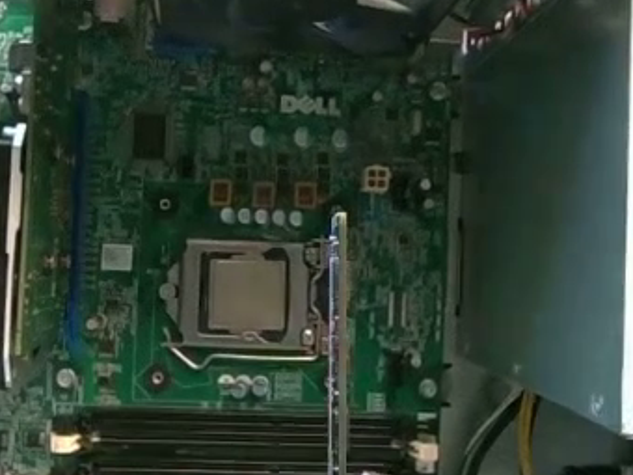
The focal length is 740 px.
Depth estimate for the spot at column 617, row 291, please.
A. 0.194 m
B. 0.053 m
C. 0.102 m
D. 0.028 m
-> A
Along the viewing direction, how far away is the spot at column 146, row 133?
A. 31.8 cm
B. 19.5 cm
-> A
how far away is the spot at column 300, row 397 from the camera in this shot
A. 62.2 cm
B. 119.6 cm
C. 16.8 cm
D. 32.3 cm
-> D
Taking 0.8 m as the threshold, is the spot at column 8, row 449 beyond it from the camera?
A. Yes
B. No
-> B
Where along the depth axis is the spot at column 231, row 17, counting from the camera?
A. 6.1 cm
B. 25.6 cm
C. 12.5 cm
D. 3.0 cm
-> B
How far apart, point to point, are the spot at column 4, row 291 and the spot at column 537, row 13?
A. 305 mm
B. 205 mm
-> B
